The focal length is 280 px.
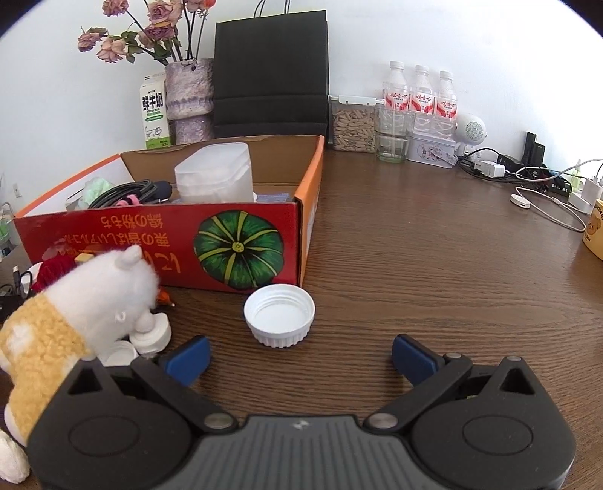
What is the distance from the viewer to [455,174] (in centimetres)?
47.4

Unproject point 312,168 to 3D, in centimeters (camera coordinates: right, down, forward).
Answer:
(0.8, -7.8, 20.1)

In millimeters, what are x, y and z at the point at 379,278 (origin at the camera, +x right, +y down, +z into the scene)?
(60, 5, 212)

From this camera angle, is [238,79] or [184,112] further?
[184,112]

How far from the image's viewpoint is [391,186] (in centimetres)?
38.6

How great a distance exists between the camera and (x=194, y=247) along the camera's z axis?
0.565 feet

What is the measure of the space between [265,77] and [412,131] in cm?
32.9

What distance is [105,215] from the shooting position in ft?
0.531

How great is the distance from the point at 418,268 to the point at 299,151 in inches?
8.64

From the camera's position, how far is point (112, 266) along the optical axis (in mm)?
135

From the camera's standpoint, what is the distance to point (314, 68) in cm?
45.9

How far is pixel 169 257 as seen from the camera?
0.181m

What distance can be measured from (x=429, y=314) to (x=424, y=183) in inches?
12.15

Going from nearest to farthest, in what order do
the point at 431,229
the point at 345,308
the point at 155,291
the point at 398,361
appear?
1. the point at 398,361
2. the point at 155,291
3. the point at 345,308
4. the point at 431,229

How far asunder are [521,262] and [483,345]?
14.8cm

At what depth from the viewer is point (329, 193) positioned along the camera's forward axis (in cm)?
35.5

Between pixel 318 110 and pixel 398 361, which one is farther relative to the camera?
pixel 318 110

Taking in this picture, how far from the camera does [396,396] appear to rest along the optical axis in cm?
13.2

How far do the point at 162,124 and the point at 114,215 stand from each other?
23.23 inches

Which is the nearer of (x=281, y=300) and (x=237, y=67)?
(x=281, y=300)

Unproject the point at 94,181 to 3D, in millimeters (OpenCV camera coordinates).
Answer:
(-256, -112, 262)

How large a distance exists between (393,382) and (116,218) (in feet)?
0.677

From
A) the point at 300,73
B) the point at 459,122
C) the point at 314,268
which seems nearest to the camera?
the point at 314,268
